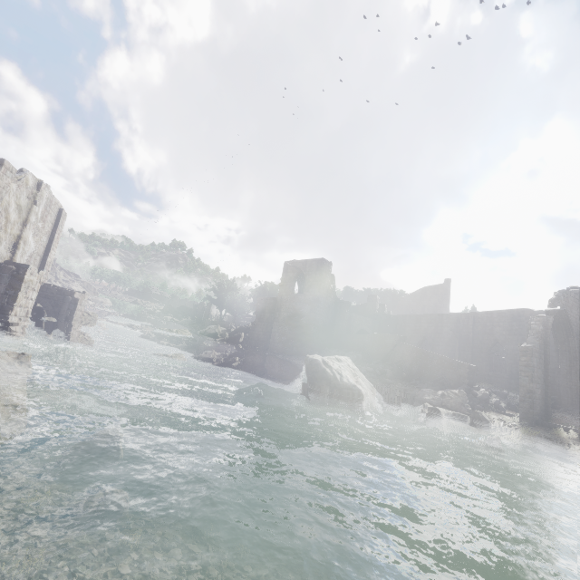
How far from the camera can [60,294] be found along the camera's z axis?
2336 cm

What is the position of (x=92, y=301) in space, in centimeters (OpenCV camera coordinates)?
(-4584, 263, 6744)

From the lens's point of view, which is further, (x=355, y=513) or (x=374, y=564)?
(x=355, y=513)

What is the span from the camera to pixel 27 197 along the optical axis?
19641 mm

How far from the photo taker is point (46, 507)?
4547 mm

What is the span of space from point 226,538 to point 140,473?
99.8 inches

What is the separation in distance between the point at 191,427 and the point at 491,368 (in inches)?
1247

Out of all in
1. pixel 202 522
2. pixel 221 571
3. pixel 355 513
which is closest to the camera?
pixel 221 571

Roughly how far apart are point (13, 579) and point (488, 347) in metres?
32.3

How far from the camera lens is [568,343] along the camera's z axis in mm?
17016

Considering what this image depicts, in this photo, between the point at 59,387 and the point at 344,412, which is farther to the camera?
the point at 344,412

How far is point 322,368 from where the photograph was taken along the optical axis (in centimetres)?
1468

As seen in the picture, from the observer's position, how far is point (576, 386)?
16.5 m

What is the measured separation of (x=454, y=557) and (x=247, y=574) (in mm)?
4670

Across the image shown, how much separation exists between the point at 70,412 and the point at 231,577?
692 cm

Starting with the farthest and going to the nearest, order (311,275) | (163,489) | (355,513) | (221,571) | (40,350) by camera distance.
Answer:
(311,275) → (40,350) → (355,513) → (163,489) → (221,571)

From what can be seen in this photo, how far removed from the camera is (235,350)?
3550cm

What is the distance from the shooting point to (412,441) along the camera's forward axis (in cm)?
1317

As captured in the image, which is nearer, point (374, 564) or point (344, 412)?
point (374, 564)

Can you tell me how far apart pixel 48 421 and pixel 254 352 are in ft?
88.2

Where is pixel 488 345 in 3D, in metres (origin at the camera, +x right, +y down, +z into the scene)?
(18.57, 5.23, 27.20)

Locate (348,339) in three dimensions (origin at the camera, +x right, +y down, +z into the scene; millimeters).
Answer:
(6444, 5445, 31969)

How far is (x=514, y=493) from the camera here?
30.0ft
